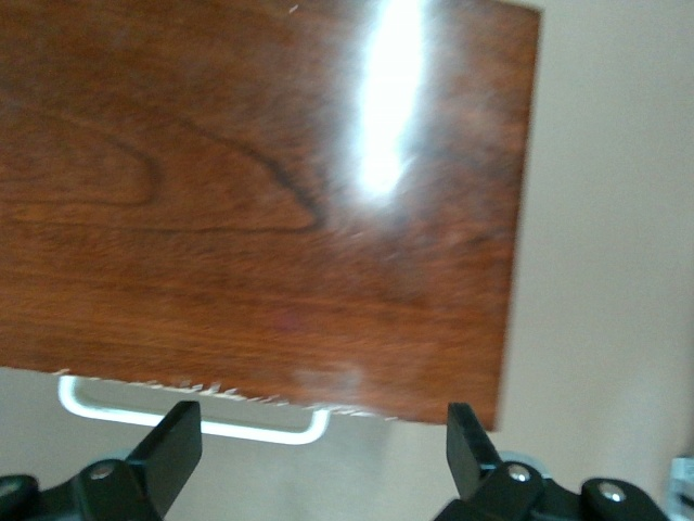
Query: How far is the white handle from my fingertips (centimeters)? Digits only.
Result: 12.6
